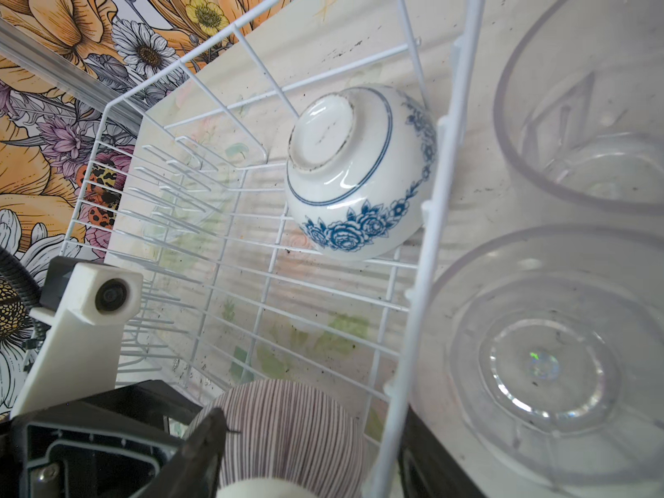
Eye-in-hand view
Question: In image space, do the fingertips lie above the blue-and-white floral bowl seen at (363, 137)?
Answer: No.

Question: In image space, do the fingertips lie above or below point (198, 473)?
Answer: In the frame, the fingertips are above point (198, 473).

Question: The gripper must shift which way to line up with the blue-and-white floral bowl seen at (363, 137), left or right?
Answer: Right for the blue-and-white floral bowl seen at (363, 137).

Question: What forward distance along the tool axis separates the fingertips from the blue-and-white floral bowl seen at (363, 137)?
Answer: Roughly 3.8 in ahead of the tips.

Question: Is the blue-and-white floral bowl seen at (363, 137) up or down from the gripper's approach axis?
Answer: You'd move up.

